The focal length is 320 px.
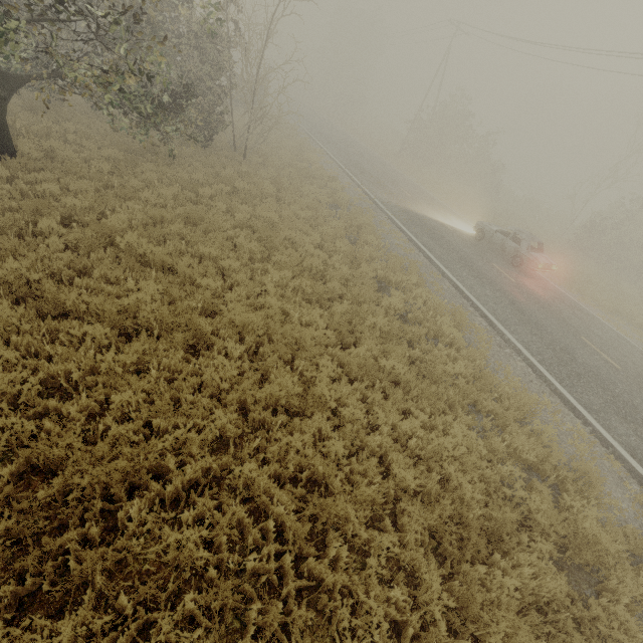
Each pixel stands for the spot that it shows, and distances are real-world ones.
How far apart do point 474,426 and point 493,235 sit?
1308 cm

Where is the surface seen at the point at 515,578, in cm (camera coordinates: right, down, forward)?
(272, 359, 450)

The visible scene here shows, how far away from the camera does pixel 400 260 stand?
1069 centimetres

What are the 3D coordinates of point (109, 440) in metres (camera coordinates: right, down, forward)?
(-2.78, 1.56, 4.21)

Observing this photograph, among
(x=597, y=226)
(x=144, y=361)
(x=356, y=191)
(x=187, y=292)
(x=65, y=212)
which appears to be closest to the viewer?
(x=144, y=361)

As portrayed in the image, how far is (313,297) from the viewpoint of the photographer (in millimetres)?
8367

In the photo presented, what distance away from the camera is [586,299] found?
1583cm

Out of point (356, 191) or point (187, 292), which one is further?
point (356, 191)

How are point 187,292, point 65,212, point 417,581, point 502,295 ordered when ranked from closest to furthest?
point 417,581 < point 187,292 < point 65,212 < point 502,295

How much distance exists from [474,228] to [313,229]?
9.85 metres

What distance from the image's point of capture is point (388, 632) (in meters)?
3.83

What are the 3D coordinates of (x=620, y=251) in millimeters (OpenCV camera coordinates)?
(20962, -4897, 22547)

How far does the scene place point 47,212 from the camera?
7.62 m

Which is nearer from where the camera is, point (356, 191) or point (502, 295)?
point (502, 295)

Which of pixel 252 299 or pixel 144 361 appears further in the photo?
pixel 252 299

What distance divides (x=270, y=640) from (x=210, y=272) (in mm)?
6450

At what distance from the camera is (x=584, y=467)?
5.96 meters

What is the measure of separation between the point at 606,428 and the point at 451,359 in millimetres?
4014

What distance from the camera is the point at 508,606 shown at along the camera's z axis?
4152 millimetres

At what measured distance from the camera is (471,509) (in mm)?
4969

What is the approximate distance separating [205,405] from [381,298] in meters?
6.06
